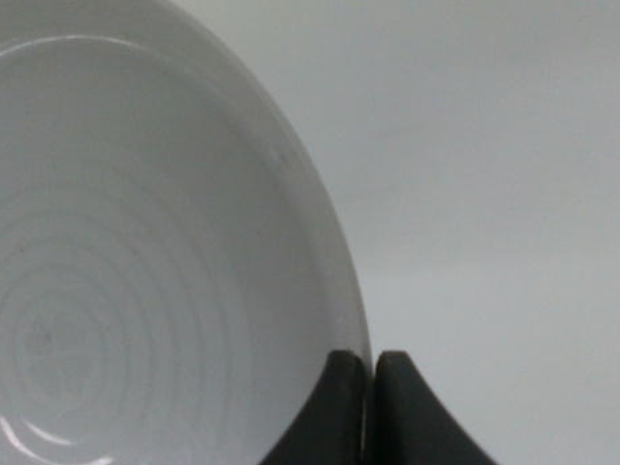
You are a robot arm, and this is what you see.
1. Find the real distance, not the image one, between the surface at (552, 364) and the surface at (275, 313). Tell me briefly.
Close to 0.157 metres.
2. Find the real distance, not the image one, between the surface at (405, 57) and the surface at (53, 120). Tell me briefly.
Close to 0.189 metres.
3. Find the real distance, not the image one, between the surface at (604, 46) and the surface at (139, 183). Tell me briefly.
Close to 0.229 metres.
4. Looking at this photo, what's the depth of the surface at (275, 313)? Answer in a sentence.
The depth is 0.148 metres.
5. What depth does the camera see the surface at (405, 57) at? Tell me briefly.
0.300 metres from the camera.
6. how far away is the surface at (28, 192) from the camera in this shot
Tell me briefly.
Roughly 0.162 metres from the viewpoint.
